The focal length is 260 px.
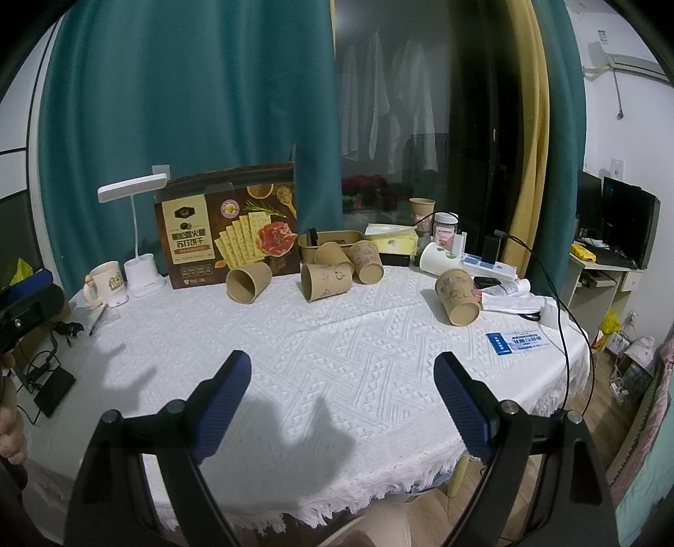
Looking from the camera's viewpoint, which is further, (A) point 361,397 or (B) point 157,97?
(B) point 157,97

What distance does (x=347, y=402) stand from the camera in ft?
0.96

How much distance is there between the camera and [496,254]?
0.55 metres

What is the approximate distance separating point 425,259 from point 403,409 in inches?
14.70

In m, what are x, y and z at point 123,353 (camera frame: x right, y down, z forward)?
(-0.395, 0.130, 0.333)

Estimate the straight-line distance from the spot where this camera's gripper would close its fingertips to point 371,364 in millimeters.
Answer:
239

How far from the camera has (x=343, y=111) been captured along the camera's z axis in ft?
2.96

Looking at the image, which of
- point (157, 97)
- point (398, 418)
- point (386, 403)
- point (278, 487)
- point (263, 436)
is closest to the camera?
point (278, 487)

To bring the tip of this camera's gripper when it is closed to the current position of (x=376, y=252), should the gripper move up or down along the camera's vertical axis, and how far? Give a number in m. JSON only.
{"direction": "up", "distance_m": 0.103}

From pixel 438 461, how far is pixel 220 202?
60.2cm

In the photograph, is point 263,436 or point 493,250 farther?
point 493,250

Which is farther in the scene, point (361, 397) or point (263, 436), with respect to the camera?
point (361, 397)

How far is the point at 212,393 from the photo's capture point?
79 millimetres

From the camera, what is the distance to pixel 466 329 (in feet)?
1.33

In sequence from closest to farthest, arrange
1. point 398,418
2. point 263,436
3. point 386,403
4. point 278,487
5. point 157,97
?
point 278,487
point 263,436
point 398,418
point 386,403
point 157,97

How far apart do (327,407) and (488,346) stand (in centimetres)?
26.9

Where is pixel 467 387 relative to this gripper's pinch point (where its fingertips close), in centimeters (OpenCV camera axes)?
(4.6, 0.3, -4.8)

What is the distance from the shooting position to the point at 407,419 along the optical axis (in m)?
0.26

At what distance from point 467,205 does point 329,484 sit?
128.1cm

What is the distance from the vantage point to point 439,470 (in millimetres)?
249

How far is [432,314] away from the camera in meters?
0.45

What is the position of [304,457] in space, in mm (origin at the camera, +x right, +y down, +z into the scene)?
(-37, 184, 224)

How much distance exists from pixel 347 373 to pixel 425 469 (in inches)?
6.58

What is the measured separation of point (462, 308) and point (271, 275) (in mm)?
397

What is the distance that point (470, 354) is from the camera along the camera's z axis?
1.144ft

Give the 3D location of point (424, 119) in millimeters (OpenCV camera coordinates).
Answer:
(473, -913, 1190)

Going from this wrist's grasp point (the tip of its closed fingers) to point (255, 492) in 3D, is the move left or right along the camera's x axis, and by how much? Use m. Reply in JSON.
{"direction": "left", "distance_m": 0.084}
